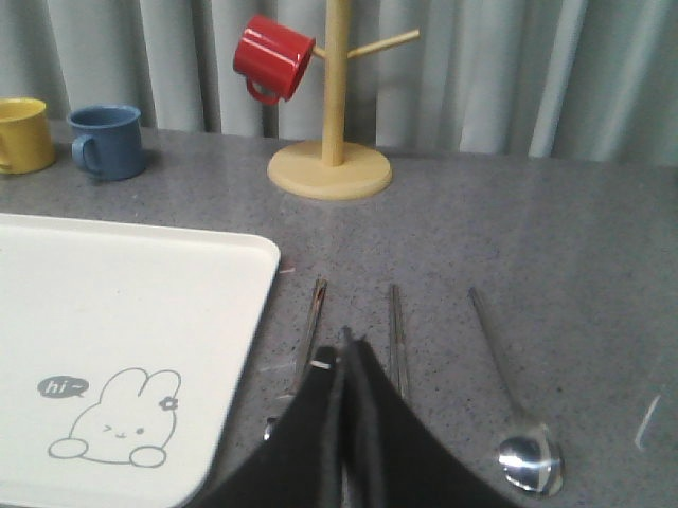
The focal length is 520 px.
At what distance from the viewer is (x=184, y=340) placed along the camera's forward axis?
1.233 ft

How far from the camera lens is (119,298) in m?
0.410

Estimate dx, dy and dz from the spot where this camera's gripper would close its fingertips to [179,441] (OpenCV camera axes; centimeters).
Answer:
(-9.4, 8.4, 18.9)

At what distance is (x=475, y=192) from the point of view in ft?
1.963

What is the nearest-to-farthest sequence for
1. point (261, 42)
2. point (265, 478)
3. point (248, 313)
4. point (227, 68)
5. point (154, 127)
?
point (265, 478) < point (248, 313) < point (261, 42) < point (227, 68) < point (154, 127)

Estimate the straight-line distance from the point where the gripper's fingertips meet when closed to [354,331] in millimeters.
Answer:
279

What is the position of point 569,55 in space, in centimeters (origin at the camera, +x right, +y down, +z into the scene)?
(27.6, -22.0, 62.1)

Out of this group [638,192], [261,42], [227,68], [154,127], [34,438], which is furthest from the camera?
[154,127]

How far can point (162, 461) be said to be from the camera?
0.294 meters

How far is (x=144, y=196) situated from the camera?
0.555 m

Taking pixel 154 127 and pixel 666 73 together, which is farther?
pixel 154 127

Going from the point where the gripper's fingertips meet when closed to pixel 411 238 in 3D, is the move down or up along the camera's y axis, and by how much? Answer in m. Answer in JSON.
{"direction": "up", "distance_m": 0.035}

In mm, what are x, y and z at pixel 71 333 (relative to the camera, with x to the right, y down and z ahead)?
(-189, 66, 377)

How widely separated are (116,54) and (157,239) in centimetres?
36.2

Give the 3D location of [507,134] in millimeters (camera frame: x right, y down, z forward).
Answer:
(227, -141, 692)

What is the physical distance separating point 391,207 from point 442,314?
0.176 metres

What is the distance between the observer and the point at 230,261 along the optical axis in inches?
18.03

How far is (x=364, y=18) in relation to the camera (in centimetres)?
63.2

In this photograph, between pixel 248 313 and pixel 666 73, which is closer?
pixel 248 313

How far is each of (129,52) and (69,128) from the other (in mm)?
131

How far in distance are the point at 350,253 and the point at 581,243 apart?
0.228 m

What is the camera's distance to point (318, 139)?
725mm

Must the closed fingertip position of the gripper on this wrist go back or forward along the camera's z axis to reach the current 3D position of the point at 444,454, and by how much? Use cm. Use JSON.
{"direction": "back", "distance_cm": 4.4}

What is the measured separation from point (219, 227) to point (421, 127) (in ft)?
1.082

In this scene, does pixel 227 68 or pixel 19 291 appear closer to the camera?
pixel 19 291

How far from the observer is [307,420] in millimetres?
82

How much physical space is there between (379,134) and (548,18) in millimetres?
239
